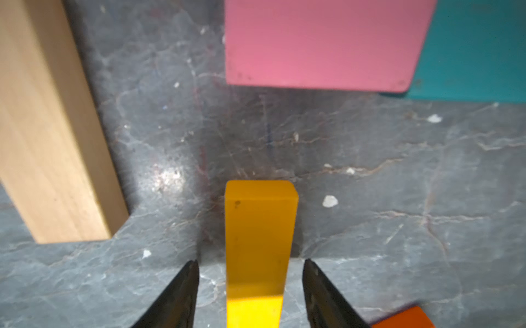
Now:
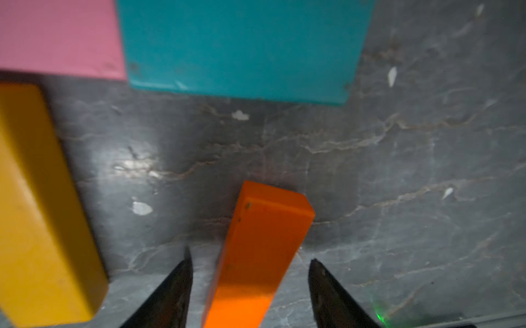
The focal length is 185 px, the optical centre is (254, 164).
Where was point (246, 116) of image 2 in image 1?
[439, 119]
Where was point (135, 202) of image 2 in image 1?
[327, 195]
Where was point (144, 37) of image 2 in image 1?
[431, 60]
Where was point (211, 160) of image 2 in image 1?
[398, 158]
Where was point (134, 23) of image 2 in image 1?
[429, 51]
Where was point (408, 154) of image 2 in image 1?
out of view
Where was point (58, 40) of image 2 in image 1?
[377, 66]
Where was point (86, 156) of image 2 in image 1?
[308, 156]
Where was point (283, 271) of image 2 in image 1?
moved
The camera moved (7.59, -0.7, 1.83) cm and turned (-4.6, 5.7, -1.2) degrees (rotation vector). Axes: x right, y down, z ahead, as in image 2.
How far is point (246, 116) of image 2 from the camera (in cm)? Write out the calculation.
In image 1: (439, 119)
Lens distortion: small
Without the rotation = (439, 119) rotated by (4.6, -5.7, 1.2) degrees = (410, 111)
Shift in x = 410 - 246 = 164 px
Pixels from centre = 410 - 254 = 156 px
Depth = (focal length * move right - pixels from centre * move ahead) / shift = (185 * 7.59 - 156 * 1.83) / 164 = (1404.15 - 285.48) / 164 = 1118.67 / 164 = 6.8 cm
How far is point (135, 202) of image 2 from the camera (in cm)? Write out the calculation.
In image 1: (327, 195)
Lens distortion: small
Without the rotation = (327, 195) rotated by (4.6, -5.7, 1.2) degrees = (305, 180)
Shift in x = 305 - 135 = 170 px
Pixels from centre = 305 - 254 = 51 px
Depth = (focal length * move right - pixels from centre * move ahead) / shift = (185 * 7.59 - 51 * 1.83) / 170 = (1404.15 - 93.33) / 170 = 1310.82 / 170 = 7.7 cm
